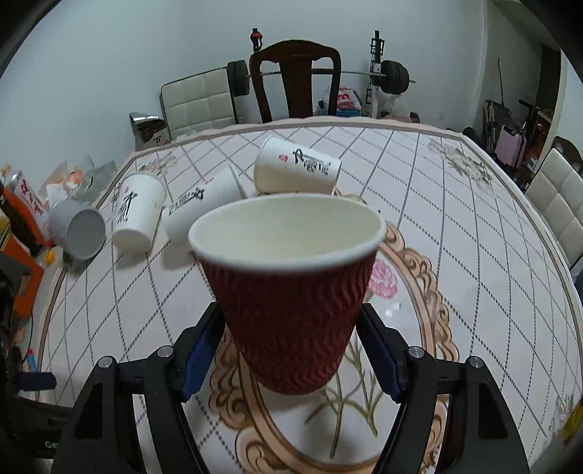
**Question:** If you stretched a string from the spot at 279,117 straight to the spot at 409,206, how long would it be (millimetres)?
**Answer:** 2113 mm

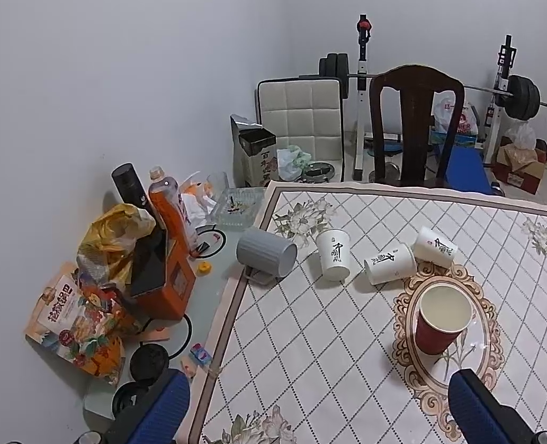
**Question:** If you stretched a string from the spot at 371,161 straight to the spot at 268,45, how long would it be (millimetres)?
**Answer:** 1176 mm

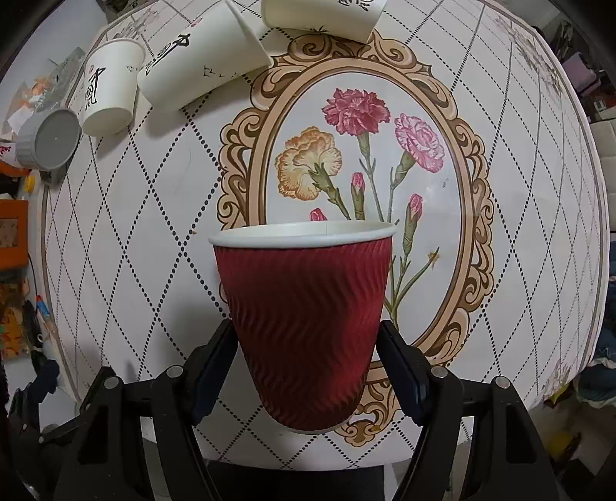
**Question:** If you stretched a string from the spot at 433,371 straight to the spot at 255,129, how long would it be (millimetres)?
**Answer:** 178 mm

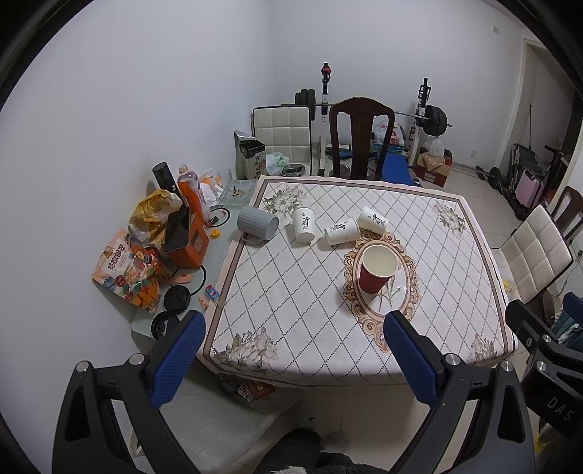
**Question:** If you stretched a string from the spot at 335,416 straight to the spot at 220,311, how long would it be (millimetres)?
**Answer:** 841 mm

